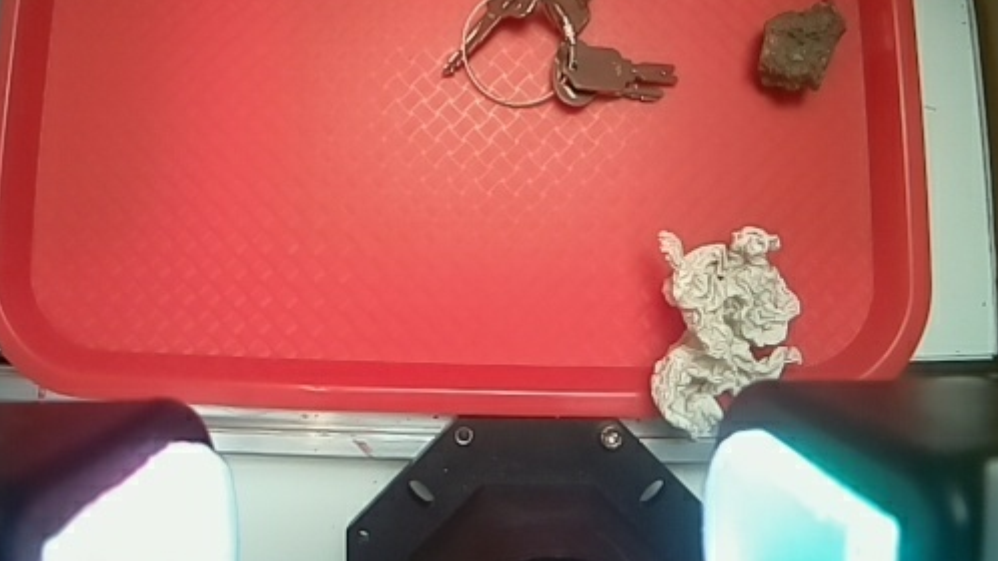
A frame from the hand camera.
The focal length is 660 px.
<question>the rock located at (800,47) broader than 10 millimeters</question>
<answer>Yes.</answer>
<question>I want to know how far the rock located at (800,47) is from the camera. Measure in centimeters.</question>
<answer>About 27.2 centimeters.</answer>
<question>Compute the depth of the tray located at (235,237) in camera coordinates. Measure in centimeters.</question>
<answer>About 29.0 centimeters.</answer>
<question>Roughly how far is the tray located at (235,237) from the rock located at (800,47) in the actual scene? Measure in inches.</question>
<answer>About 10.1 inches.</answer>
